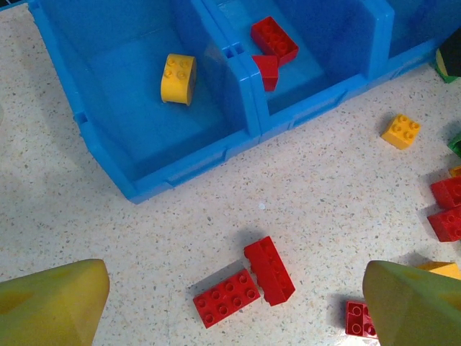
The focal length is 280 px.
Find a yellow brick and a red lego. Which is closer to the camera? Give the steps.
Yellow brick: at (400, 133), depth ≈ 34.0 cm
Red lego: at (274, 280), depth ≈ 28.0 cm
Comparison: 28.0 < 34.0
Answer: red lego
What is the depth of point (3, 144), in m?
0.346
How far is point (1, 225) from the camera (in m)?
0.319
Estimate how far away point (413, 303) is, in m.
0.068
